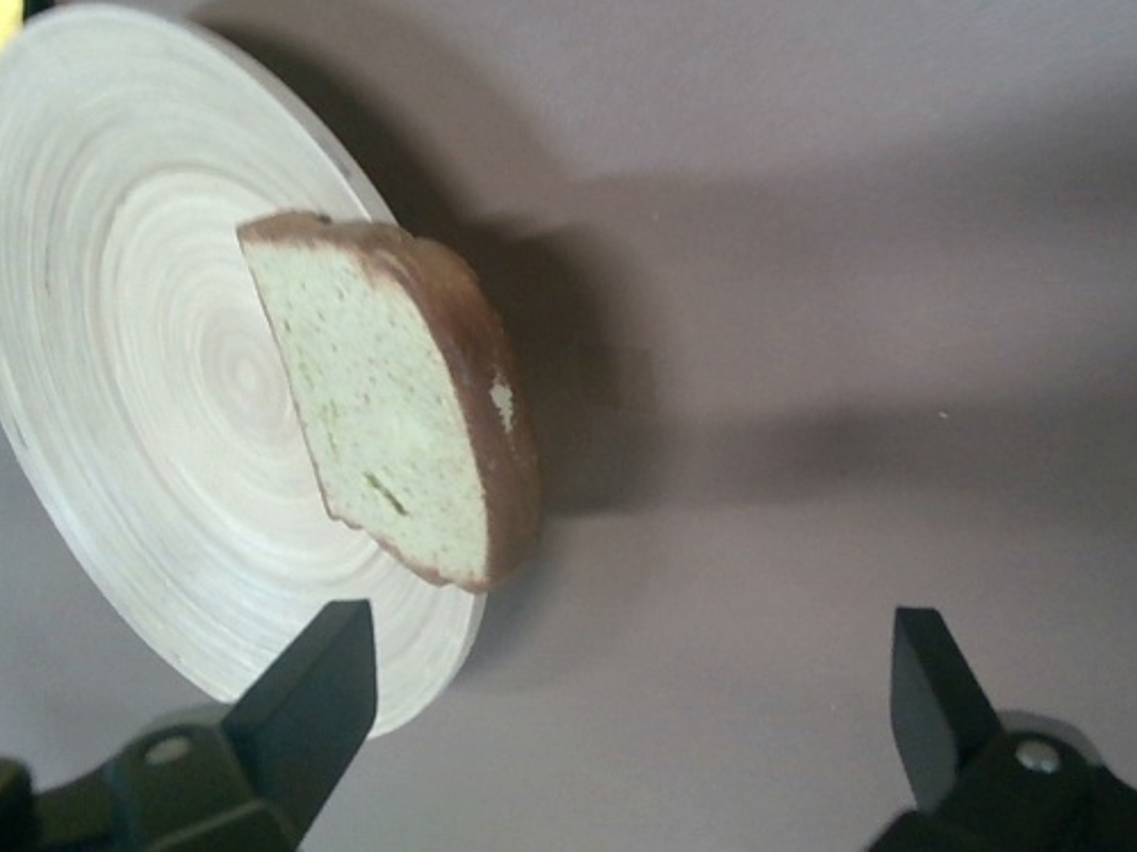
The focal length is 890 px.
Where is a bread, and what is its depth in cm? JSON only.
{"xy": [390, 399], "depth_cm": 26.1}
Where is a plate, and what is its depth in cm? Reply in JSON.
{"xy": [126, 351], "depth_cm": 39.2}
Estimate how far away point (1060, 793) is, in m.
0.098
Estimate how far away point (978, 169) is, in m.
0.222
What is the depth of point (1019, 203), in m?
0.220
